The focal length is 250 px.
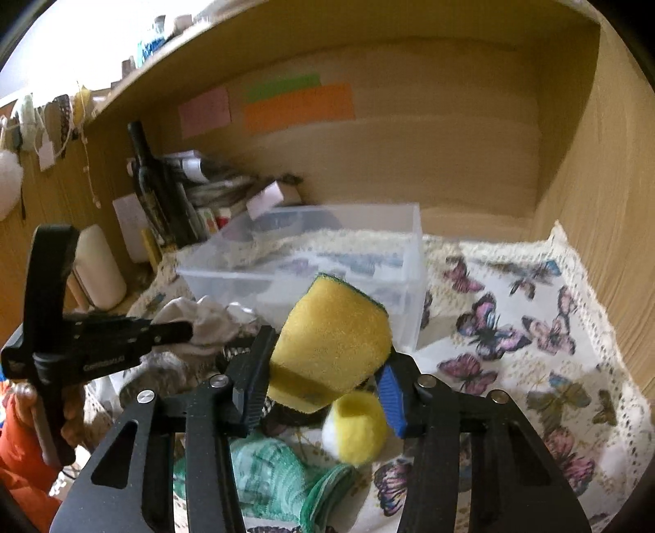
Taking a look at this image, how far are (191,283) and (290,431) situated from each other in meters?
0.192

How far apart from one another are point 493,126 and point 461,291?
273 millimetres

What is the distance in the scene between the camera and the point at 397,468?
0.385ft

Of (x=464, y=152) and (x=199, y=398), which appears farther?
(x=464, y=152)

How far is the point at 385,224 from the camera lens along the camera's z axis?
324mm

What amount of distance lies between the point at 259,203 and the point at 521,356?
1.378 ft

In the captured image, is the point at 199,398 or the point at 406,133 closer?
the point at 199,398

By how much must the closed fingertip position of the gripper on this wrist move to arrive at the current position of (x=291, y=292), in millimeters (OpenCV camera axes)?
(-27, -19, 87)

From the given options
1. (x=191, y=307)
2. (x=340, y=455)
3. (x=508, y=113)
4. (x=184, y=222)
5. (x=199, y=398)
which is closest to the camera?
(x=199, y=398)

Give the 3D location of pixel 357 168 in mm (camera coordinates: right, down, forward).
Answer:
(60, -174, 400)

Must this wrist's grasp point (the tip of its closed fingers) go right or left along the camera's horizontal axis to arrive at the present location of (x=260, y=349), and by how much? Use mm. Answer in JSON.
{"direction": "left", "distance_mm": 26}

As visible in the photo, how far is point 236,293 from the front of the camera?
24.4 cm

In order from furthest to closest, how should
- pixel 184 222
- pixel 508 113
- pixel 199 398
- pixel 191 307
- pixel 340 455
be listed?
pixel 184 222 → pixel 508 113 → pixel 191 307 → pixel 340 455 → pixel 199 398

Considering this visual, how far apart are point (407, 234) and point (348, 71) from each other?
278 mm

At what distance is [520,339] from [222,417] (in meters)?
0.249

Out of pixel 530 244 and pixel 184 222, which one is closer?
pixel 530 244

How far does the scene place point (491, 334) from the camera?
202 millimetres

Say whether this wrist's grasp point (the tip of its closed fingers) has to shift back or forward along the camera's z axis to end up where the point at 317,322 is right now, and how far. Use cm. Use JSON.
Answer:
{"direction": "back", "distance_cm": 3.9}

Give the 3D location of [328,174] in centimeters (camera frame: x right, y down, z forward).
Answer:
(1.0, -17.1, 42.2)

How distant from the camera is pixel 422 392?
71 millimetres

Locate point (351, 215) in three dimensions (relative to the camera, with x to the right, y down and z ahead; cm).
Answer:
(3.9, -7.5, 32.7)

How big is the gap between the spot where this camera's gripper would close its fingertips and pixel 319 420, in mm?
85

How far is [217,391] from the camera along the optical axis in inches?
2.68

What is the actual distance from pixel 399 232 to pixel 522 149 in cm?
26.8

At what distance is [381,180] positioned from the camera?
0.398 meters

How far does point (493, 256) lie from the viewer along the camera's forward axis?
0.288m

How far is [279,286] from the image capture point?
0.711ft
